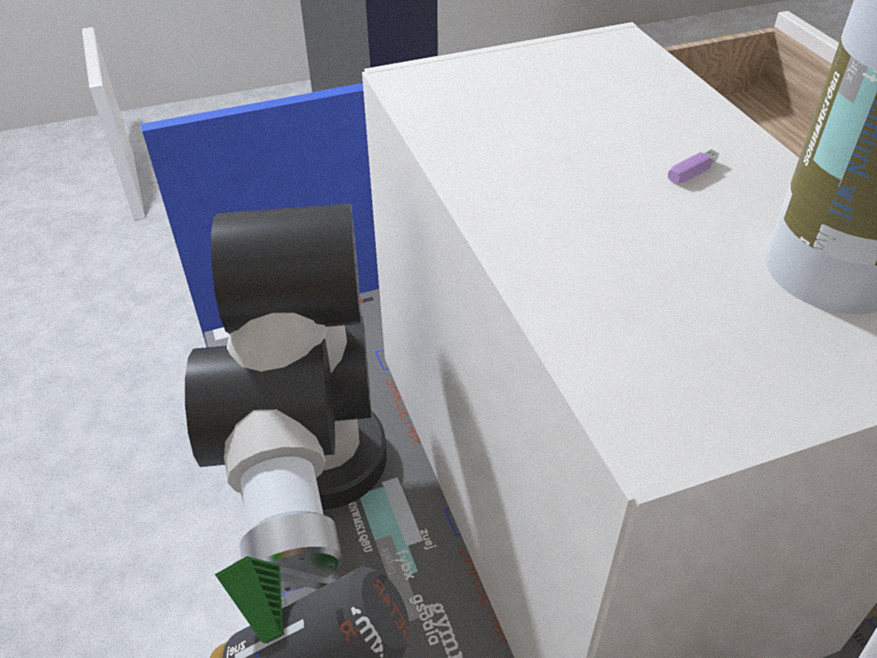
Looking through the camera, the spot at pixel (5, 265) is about 236 centimeters away.
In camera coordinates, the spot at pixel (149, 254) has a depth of 239 centimeters.
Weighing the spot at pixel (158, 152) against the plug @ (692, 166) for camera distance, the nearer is the plug @ (692, 166).
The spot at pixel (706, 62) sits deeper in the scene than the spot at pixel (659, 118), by 17 centimeters.
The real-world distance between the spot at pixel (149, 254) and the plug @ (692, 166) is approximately 205 centimeters.
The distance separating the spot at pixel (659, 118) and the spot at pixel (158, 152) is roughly 70 centimeters.
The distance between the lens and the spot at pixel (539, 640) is 65 centimeters.
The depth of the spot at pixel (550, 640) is 62 centimeters.
